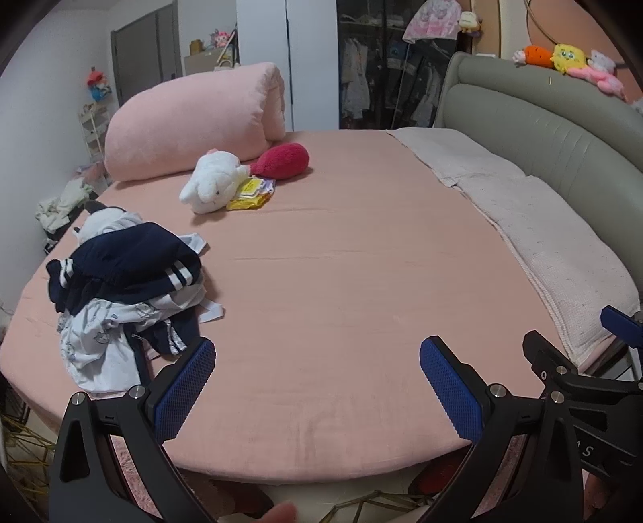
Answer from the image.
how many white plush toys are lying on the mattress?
there's one white plush toy on it.
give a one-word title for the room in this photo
bedroom
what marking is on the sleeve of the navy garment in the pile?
it has white stripes on it.
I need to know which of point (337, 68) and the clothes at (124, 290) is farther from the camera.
Point (337, 68)
